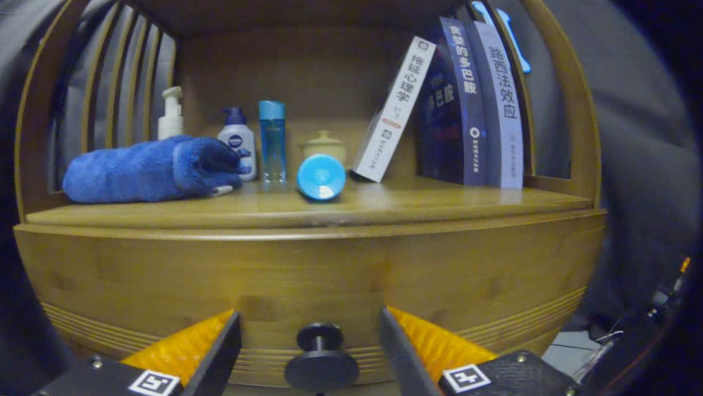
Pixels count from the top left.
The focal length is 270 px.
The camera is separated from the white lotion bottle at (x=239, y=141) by three hundred ninety-four millimetres.
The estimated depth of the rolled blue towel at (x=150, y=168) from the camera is one hundred seventy-five millimetres.
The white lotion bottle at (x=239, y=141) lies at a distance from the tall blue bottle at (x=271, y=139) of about fifty-five millimetres.
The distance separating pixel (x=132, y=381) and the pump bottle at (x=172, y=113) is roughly four hundred twenty-seven millimetres.
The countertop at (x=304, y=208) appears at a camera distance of one hundred fifty-six millimetres.
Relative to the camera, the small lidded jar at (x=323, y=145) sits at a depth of three hundred eighty-one millimetres.
